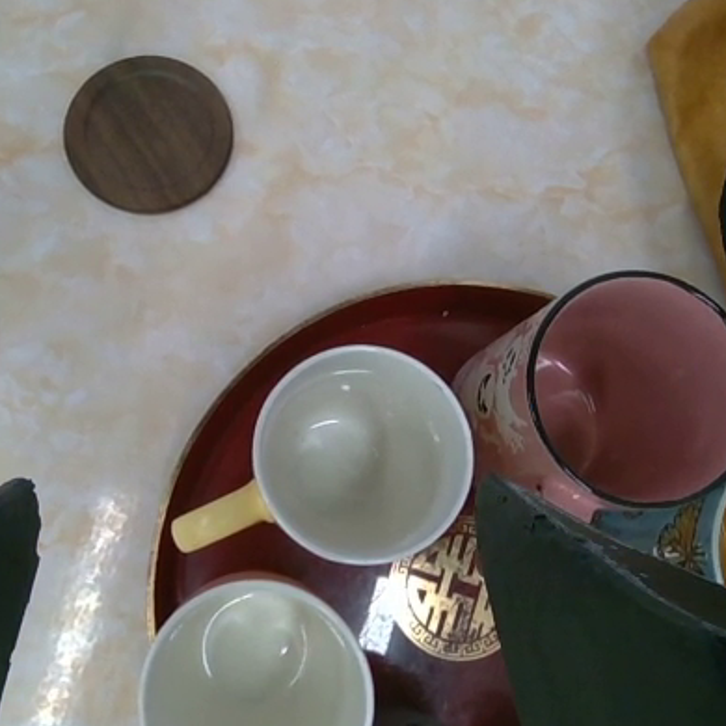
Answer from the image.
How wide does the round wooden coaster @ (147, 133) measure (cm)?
9.0 cm

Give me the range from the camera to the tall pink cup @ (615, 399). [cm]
33.9 cm

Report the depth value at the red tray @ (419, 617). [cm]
35.9 cm

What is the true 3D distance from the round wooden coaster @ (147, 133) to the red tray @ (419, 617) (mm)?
288 mm

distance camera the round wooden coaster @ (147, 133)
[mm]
390 mm

